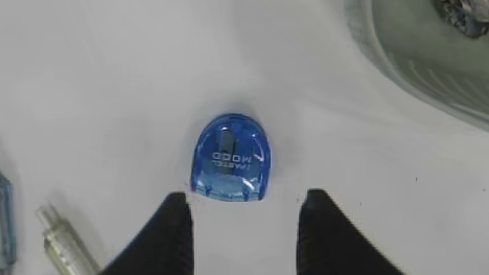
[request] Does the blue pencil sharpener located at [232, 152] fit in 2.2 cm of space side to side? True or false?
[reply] False.
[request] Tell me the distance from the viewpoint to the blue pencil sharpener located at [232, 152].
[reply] About 23.7 cm from the camera.
